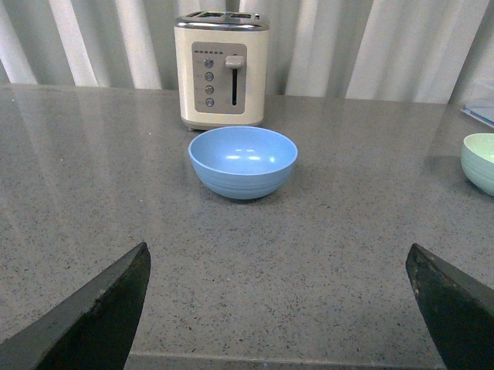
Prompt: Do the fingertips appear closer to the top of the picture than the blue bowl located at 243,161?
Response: no

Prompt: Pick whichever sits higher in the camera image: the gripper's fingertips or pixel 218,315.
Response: the gripper's fingertips

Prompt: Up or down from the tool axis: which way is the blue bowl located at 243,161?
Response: down

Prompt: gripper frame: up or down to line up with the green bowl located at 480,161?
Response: down

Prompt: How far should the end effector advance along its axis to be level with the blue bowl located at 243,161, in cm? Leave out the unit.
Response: 32.7

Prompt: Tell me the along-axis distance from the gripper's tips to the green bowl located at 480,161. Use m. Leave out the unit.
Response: 0.276

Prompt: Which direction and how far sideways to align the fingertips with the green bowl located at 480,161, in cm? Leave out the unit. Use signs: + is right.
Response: 28.9

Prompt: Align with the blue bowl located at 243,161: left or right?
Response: left

